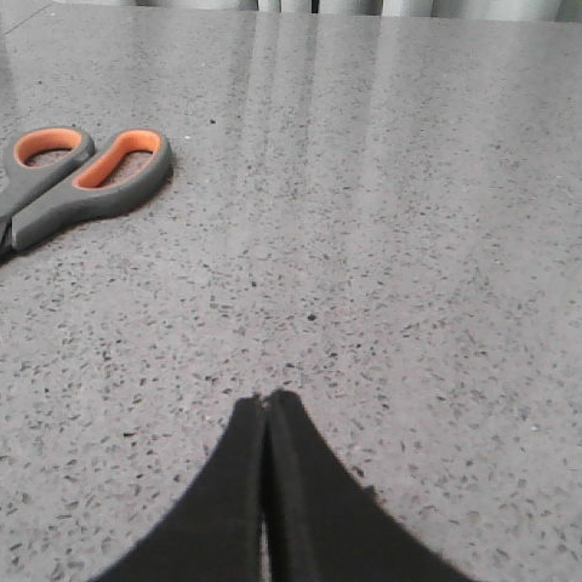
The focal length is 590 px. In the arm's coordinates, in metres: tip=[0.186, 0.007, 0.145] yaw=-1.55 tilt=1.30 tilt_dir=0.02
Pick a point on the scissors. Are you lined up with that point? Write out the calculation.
Scissors: pixel (62, 193)
Spot straight below the gripper: (276, 547)
Offset right in the picture ≈ -0.085 m
Offset up in the picture ≈ 0.147 m
Picture right, in the arm's axes = (cos(yaw), sin(yaw)) = (cos(-1.55), sin(-1.55)) = (0.021, -1.000)
Picture up, in the arm's axes = (-sin(yaw), cos(yaw)) = (1.000, 0.021)
Move = offset right × picture right + offset up × picture up = -0.085 × (0.021, -1.000) + 0.147 × (1.000, 0.021) = (0.145, 0.088) m
New position = tip + move = (0.186, 0.007) + (0.145, 0.088) = (0.331, 0.095) m
Distance to move = √(0.145² + 0.088²) = 0.170 m
Lined up (within 0.02 m)? 0.170 ≥ 0.02, so no
